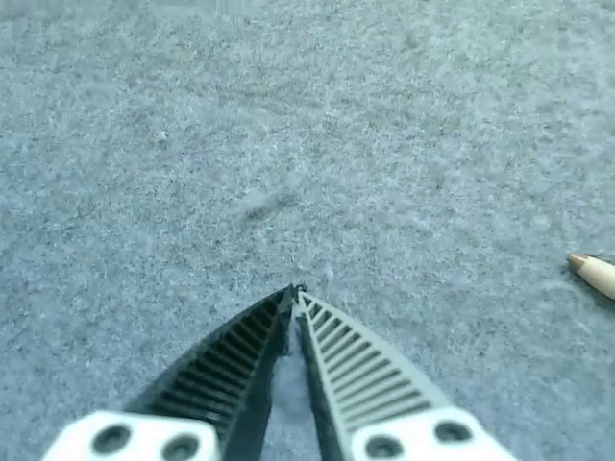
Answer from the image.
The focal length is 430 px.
quick check: the spot at pixel (593, 152) or the spot at pixel (548, 399) closer to cam? spot at pixel (548, 399)
Tell me how far into the scene the spot at pixel (531, 147) sits, measured from the camera. Use mm. Just the number. 193
does the spot at pixel (100, 106) sit further than 100 millimeters away from the lens yes
The spot at pixel (419, 407) — depth (mm)? Just the number. 82
Quick one: the spot at pixel (248, 315) nearer the lens than the spot at pixel (388, 133)? yes
What's the as-the-crow-flies distance from the spot at pixel (248, 315) to the spot at pixel (593, 152) (mm)? Just the number. 165
